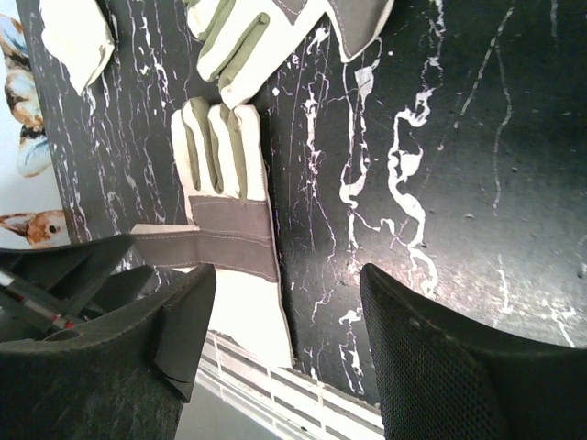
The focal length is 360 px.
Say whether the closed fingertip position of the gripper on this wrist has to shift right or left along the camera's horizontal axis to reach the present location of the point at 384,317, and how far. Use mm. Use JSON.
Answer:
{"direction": "right", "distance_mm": 31}

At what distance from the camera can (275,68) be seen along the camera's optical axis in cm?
27.7

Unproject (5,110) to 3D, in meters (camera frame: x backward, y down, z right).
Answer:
(-0.668, -0.213, -0.543)

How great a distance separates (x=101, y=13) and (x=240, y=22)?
0.834 feet

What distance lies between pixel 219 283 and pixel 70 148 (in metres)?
0.423

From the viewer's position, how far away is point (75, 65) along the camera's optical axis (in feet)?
1.558

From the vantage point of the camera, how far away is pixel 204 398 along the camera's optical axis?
48.8cm

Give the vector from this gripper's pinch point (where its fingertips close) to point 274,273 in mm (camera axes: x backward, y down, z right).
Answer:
(-172, 25, -15)

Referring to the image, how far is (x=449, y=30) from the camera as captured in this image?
19.6cm

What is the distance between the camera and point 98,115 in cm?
50.5

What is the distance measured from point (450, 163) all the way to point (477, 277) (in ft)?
0.232

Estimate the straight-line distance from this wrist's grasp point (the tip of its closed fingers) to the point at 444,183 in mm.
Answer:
124

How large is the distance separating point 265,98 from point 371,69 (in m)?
0.098

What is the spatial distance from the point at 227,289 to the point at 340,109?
22.2cm

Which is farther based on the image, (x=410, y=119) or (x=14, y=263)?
(x=14, y=263)

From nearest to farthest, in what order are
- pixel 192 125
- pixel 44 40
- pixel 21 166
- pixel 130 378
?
pixel 130 378 < pixel 192 125 < pixel 44 40 < pixel 21 166

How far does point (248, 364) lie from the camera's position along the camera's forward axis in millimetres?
403

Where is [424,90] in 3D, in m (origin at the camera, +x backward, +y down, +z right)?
(-0.212, -0.079, 0.077)

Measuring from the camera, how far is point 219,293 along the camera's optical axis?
1.277 ft

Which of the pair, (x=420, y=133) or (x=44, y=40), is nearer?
(x=420, y=133)

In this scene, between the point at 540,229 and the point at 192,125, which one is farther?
the point at 192,125

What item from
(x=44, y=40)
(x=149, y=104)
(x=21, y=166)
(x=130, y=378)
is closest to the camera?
(x=130, y=378)

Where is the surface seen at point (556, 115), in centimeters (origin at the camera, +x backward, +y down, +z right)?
(-17.5, -5.3, 12.9)

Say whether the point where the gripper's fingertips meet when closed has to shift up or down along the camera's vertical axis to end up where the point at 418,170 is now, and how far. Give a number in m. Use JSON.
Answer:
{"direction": "up", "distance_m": 0.053}

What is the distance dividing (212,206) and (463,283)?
0.238 metres

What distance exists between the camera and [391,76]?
0.733 ft

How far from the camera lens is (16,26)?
2.147 ft
